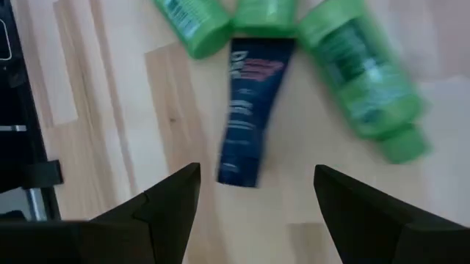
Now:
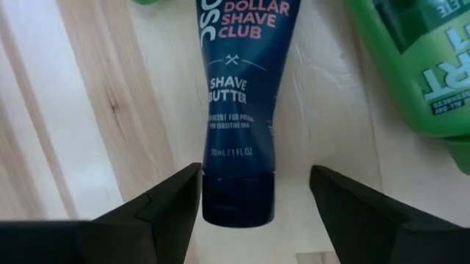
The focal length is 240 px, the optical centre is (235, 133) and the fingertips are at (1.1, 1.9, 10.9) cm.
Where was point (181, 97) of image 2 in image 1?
[215, 117]
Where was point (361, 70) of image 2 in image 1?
[328, 100]
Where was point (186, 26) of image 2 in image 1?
[221, 73]
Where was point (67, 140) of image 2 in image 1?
[139, 140]
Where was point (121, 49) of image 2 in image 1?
[180, 85]
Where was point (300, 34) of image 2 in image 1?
[290, 85]
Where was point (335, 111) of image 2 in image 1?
[313, 127]
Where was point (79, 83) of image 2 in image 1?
[151, 105]
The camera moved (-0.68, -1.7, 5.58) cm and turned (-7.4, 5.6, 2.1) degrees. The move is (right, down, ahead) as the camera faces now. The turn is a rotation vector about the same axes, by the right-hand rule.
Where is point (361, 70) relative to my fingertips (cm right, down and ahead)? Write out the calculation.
Same point in image 1: (328, 100)
Lens distortion: small
Without the rotation = (328, 100) rotated by (7.4, -5.6, -2.1) degrees = (302, 66)
Disparity in x = 302 - 361 = -59 px
Pixels from centre = 302 - 235 = 67 px
Depth = (focal length * move right - pixels from centre * move ahead) / disparity = (240 * (-0.68) - 67 * 5.58) / (-59) = (-163.2 - 373.86) / (-59) = -537.06 / (-59) = 9.1 cm
Right of the camera = (x - centre x) * depth / focal length = (361 - 235) * 9.1 / 240 = 4.8 cm
Down from the camera = (y - centre y) * depth / focal length = (70 - 133) * 9.1 / 240 = -2.4 cm
Offset = (right, down, depth) - fingertips = (4.8, -2.4, 9.1) - (1.1, 1.9, 10.9) = (3.7, -4.3, -1.8) cm
Is that point where the fingertips would close? no
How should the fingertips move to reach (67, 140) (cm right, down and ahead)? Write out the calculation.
Same point in image 1: (139, 140)
Lens distortion: small
Without the rotation = (139, 140) rotated by (7.4, -5.6, -2.1) degrees = (110, 113)
Disparity in x = 110 - 67 = 43 px
Pixels from centre = 110 - 235 = -125 px
Depth = (focal length * move right - pixels from centre * move ahead) / disparity = (240 * (-0.68) - (-125) * 5.58) / 43 = (-163.2 - (-697.5)) / 43 = 534.3 / 43 = 12.4 cm
Right of the camera = (x - centre x) * depth / focal length = (67 - 235) * 12.4 / 240 = -8.7 cm
Down from the camera = (y - centre y) * depth / focal length = (140 - 133) * 12.4 / 240 = 0.4 cm
Offset = (right, down, depth) - fingertips = (-8.7, 0.4, 12.4) - (1.1, 1.9, 10.9) = (-9.8, -1.5, 1.5) cm
Is that point where the fingertips would close? no
